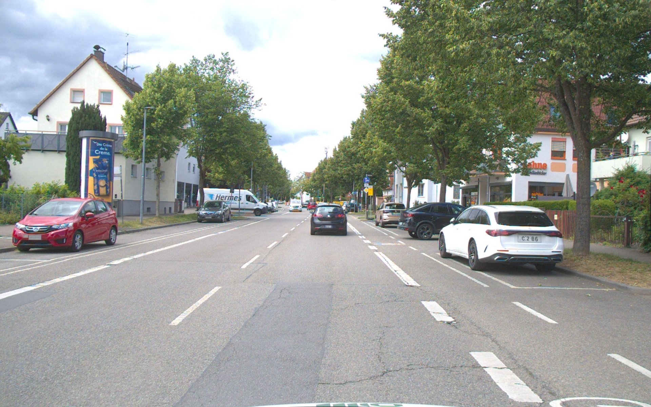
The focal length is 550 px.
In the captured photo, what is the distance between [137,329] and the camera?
21.4ft

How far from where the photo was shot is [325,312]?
7.62 m

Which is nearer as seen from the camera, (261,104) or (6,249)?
(6,249)

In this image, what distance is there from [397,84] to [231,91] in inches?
699

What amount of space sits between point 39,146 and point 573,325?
124 ft

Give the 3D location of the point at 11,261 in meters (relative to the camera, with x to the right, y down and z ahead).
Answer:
(-7.79, 1.42, 13.34)

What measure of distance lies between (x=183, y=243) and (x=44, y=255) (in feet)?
17.6

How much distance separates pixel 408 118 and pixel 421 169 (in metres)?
12.5

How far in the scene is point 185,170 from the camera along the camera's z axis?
70270 mm

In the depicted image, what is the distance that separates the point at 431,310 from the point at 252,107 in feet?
134

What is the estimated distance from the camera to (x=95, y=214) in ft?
54.4

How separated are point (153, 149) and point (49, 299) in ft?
81.3

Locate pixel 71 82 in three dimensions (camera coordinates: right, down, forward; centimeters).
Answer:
(-1923, -830, 4055)

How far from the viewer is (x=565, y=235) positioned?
474 inches

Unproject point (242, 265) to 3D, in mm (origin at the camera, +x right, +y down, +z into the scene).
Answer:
(-2106, 1480, 13035)

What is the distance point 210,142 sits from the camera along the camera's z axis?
42.6 metres

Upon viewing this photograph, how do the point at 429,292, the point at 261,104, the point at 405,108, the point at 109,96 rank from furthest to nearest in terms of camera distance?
the point at 261,104 → the point at 109,96 → the point at 405,108 → the point at 429,292

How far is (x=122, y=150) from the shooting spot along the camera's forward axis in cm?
3695

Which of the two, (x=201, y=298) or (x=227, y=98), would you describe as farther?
(x=227, y=98)

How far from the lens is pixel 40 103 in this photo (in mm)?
39981

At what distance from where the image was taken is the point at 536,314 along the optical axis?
7603 millimetres

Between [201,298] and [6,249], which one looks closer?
[201,298]

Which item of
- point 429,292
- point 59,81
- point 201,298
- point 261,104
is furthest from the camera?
point 261,104
